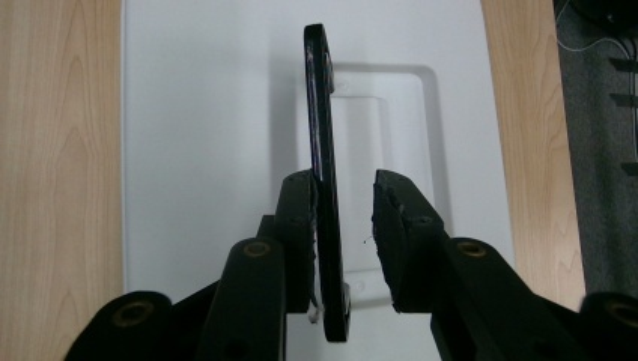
Relative to the camera, is the spot at pixel (110, 327) nearer than the spot at pixel (519, 54)? Yes or no?
yes
Find the depth of the spot at pixel (562, 44).
114 cm.
Which is closer to where the photo was taken from, the spot at pixel (629, 232) or the spot at pixel (51, 294)?
It's the spot at pixel (51, 294).
quick check: the spot at pixel (608, 124) or the spot at pixel (318, 122) closer to cam?
The spot at pixel (318, 122), by the look of it.
